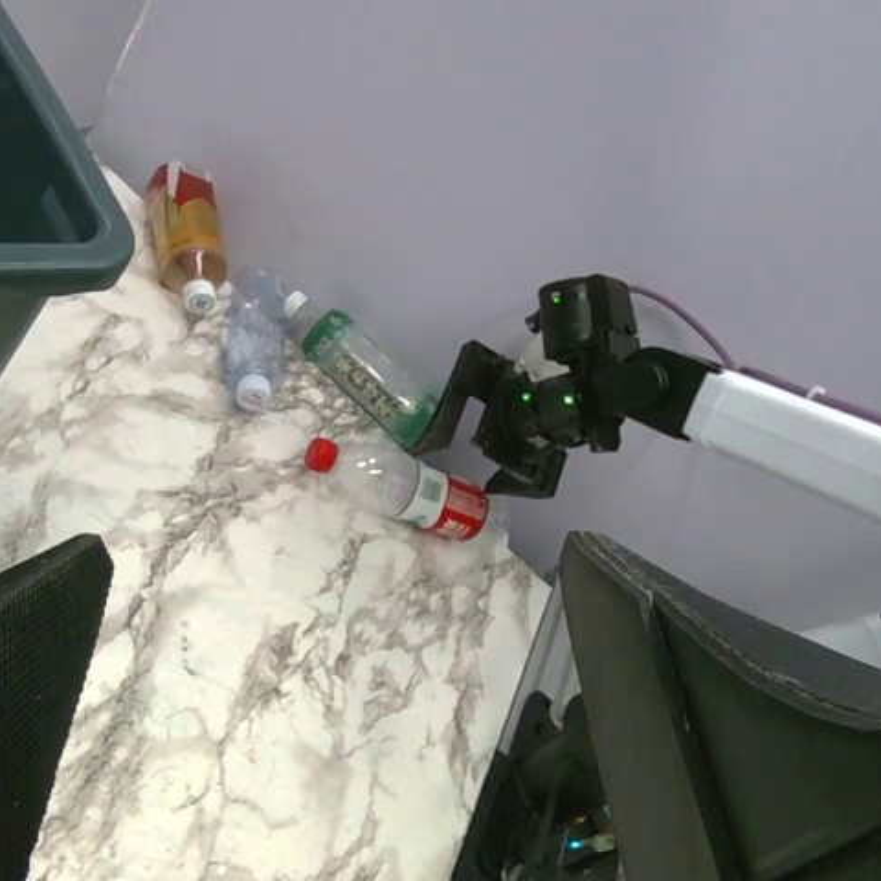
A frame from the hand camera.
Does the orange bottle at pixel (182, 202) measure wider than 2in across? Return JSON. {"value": true}
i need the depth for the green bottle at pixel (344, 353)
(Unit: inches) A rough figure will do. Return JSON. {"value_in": 34}
